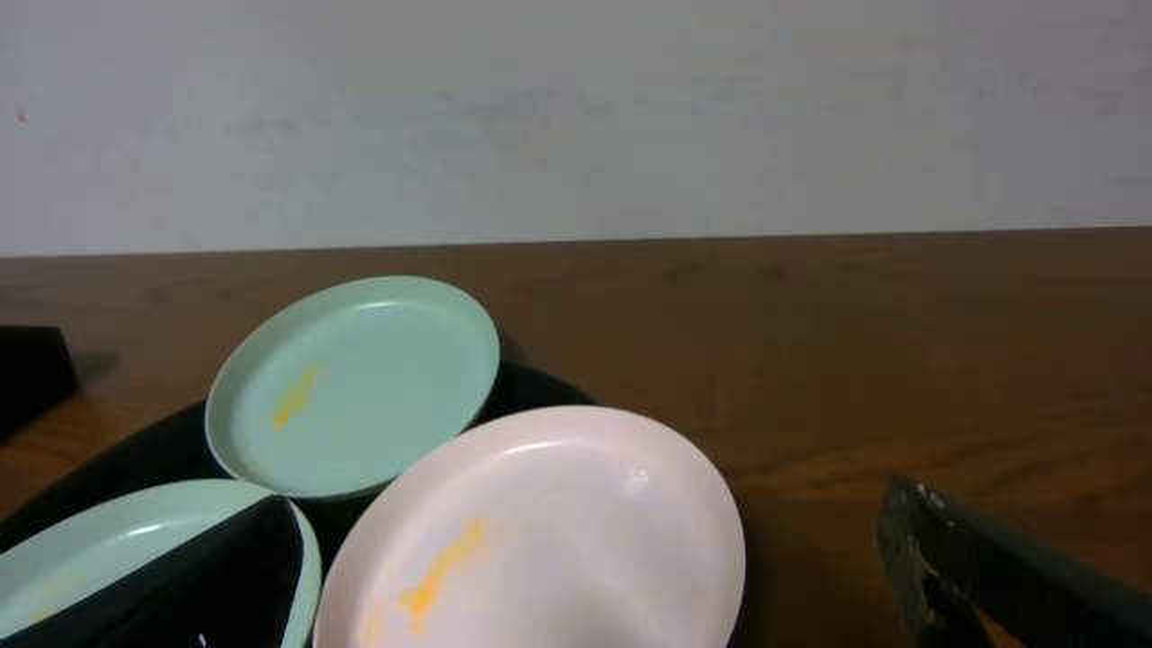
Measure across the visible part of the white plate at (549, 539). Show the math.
Actual span ≈ 17.8 cm
Edges: (355, 527), (740, 527)
Span in the image = 740 - 355 = 385 px
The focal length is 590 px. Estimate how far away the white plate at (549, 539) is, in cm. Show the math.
Distance from the camera = focal length * actual span / span in the image = 590 * 17.8 / 385 = 27.3 cm
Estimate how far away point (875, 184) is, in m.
0.544
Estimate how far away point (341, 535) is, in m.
0.301
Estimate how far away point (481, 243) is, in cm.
62.5
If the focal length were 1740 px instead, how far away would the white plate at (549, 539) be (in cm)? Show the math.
Distance from the camera = focal length * actual span / span in the image = 1740 * 17.8 / 385 = 80.4 cm
